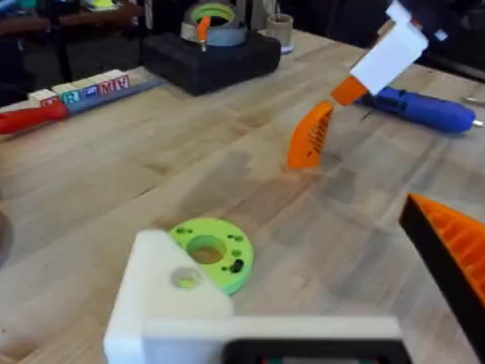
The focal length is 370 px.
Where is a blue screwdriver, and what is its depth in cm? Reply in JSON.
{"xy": [445, 115], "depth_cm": 58.9}
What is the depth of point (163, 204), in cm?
42.0
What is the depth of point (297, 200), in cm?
44.4
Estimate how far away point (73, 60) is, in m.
2.911
